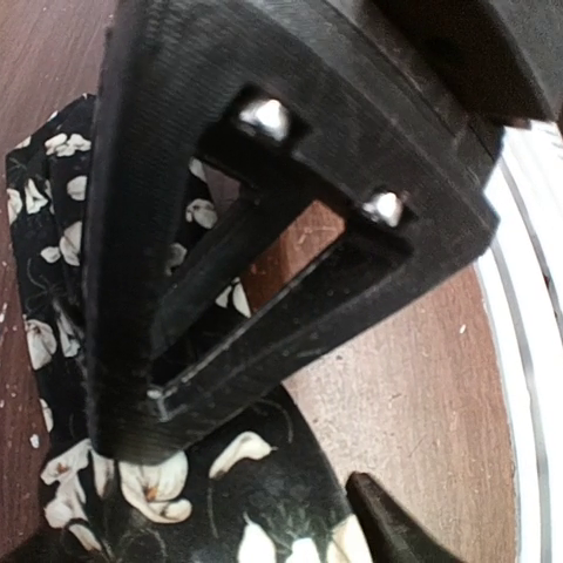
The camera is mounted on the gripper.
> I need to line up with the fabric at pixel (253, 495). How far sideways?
5 millimeters right.
